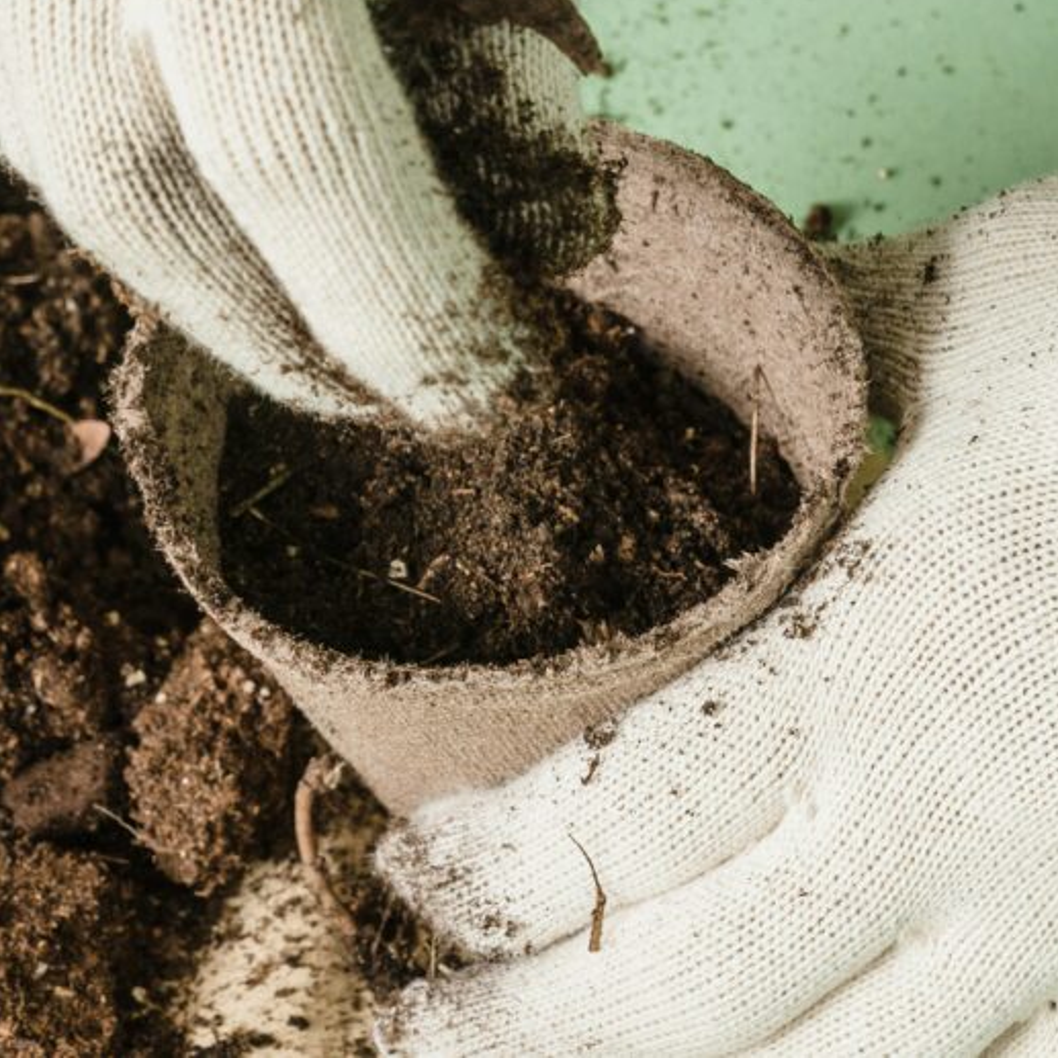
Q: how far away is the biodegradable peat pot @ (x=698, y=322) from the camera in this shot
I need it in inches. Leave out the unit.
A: 12.5
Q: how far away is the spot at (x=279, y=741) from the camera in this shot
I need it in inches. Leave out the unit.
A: 13.2
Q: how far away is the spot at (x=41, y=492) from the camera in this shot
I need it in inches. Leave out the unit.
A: 13.8
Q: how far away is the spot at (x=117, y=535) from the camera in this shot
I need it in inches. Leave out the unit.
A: 13.9
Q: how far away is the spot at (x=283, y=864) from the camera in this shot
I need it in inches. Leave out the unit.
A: 13.5
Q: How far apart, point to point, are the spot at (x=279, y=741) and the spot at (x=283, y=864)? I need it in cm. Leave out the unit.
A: 1.7
